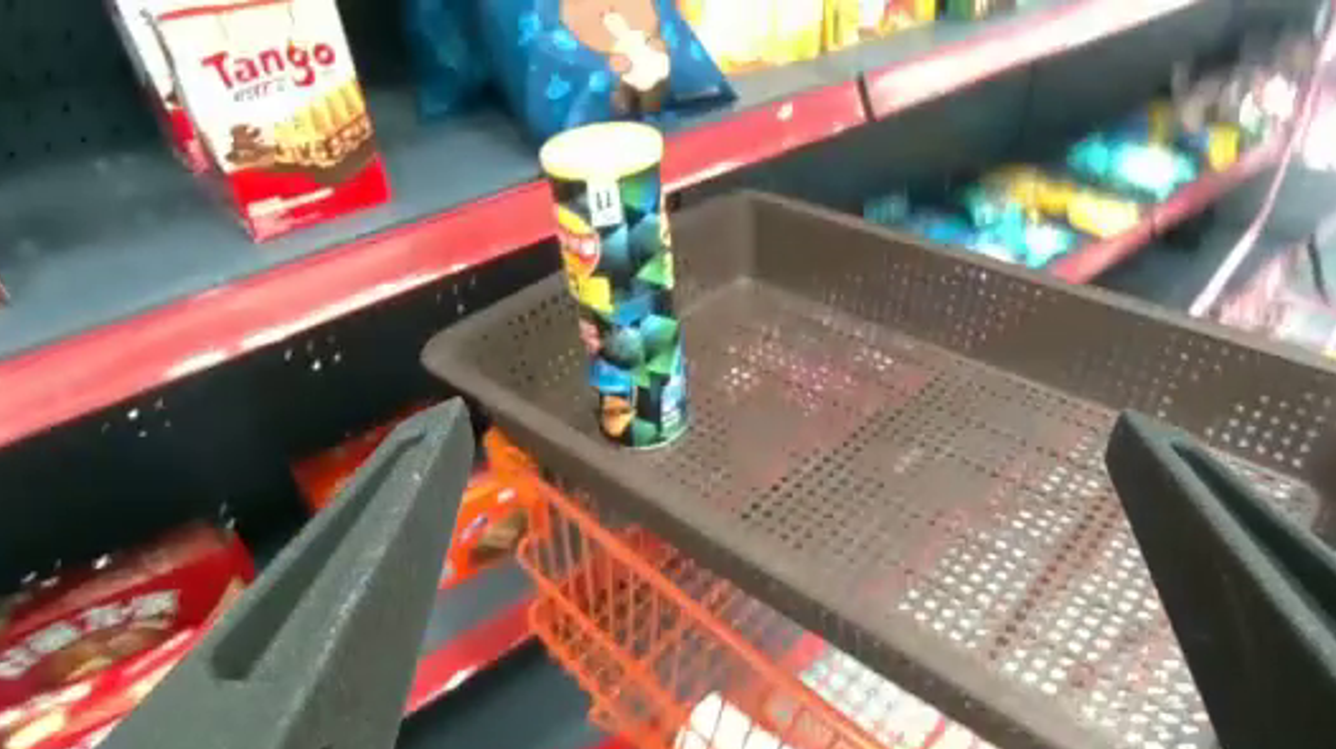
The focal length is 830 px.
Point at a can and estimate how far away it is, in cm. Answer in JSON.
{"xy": [636, 379], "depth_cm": 53.3}
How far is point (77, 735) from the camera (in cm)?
61.5
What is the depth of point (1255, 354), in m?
0.486
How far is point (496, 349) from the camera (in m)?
0.560
